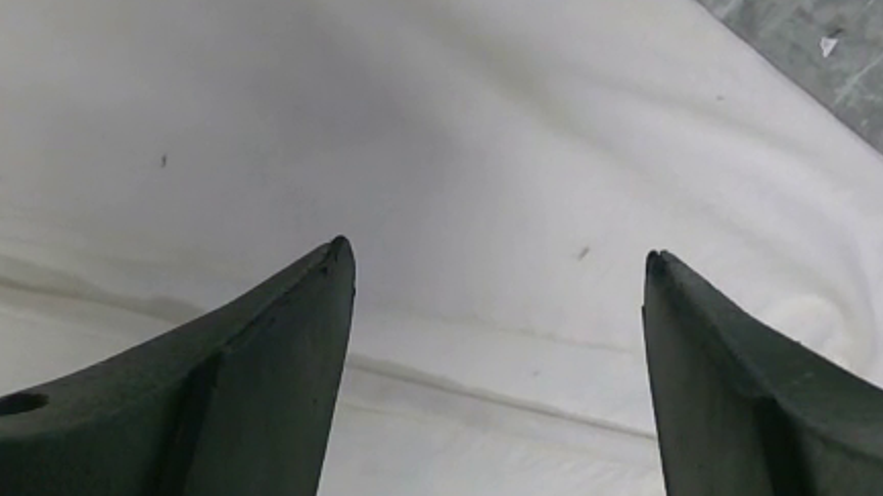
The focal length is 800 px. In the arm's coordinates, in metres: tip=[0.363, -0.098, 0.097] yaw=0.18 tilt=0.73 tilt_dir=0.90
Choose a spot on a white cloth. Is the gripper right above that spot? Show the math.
White cloth: pixel (229, 7)
Spot straight below the gripper: (334, 126)
Offset right in the image ≈ -0.022 m
Offset up in the image ≈ 0.035 m
Image right, in the arm's axes = (cos(yaw), sin(yaw)) = (cos(0.18), sin(0.18)) = (0.984, 0.179)
Image up, in the arm's axes = (-sin(yaw), cos(yaw)) = (-0.179, 0.984)
Move = offset right × image right + offset up × image up = -0.022 × (0.984, 0.179) + 0.035 × (-0.179, 0.984) = (-0.028, 0.031) m
Target = tip + move = (0.363, -0.098) + (-0.028, 0.031) = (0.335, -0.067) m
Length of the move = √((-0.028)² + 0.031²) = 0.042 m
Lined up (within 0.02 m)? 0.042 ≥ 0.02, so no
